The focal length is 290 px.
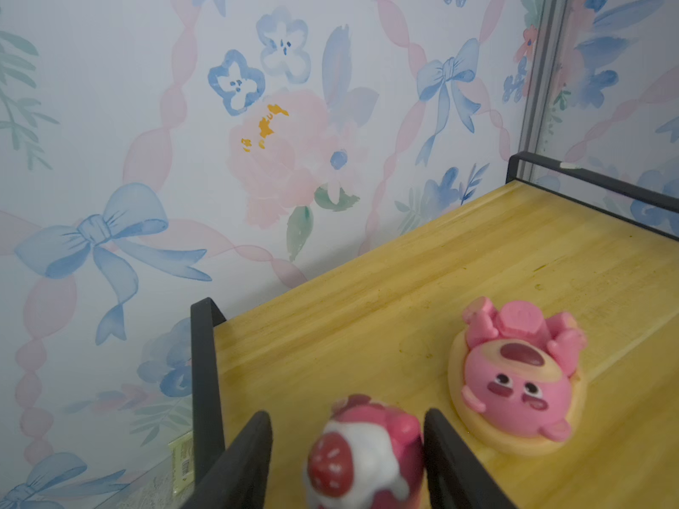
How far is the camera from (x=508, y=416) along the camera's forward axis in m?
0.10

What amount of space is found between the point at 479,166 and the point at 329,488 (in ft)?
2.25

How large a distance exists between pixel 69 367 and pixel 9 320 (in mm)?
86

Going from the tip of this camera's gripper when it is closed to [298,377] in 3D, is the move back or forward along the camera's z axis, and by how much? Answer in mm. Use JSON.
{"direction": "forward", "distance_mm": 70}

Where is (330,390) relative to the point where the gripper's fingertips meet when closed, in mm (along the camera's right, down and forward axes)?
(-6, 16, 60)

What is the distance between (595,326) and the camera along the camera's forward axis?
0.15 m

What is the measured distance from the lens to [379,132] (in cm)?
47.0

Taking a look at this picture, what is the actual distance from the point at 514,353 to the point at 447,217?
156 millimetres

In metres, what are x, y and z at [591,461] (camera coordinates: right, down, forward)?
(0.099, 0.076, 0.107)

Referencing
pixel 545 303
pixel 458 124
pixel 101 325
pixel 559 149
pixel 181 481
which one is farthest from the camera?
pixel 559 149

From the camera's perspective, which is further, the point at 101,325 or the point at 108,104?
the point at 101,325

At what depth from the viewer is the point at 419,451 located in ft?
0.27

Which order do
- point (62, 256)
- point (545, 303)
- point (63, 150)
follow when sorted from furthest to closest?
point (62, 256) > point (63, 150) > point (545, 303)

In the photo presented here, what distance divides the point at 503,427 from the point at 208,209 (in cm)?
38.5

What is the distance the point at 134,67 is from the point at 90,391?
39.4 cm

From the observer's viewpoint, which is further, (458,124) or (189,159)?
(458,124)

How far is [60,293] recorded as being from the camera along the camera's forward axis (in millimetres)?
340

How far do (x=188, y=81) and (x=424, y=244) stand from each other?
1.007 ft

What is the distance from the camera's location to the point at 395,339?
167 mm

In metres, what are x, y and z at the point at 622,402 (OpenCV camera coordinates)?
(0.124, 0.060, 0.119)

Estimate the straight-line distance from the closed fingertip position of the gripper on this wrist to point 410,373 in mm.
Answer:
67

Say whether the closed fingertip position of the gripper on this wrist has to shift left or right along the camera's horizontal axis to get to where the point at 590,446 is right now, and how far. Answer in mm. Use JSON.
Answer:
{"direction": "right", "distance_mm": 100}

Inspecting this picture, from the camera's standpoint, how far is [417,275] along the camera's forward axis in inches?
7.95

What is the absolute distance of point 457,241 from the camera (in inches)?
8.63

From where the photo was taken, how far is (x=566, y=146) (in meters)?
0.61

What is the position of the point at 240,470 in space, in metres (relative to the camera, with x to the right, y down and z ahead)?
(-0.024, 0.048, 0.068)

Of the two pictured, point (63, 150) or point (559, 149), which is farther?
point (559, 149)
